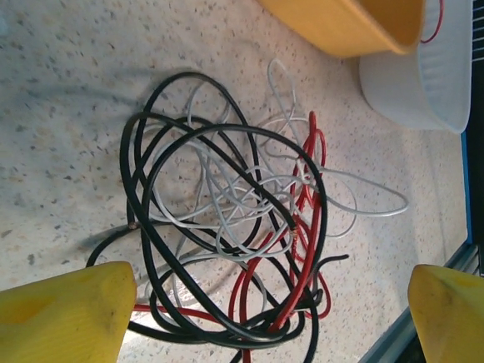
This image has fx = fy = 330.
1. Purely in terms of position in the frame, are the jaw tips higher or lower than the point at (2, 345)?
The jaw tips are higher in the frame.
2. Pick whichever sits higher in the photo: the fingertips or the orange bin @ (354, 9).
In the photo, the orange bin @ (354, 9) appears higher than the fingertips.
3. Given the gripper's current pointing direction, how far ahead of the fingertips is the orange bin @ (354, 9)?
Something like 0.147 meters.
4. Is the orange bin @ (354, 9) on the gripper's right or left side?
Right.
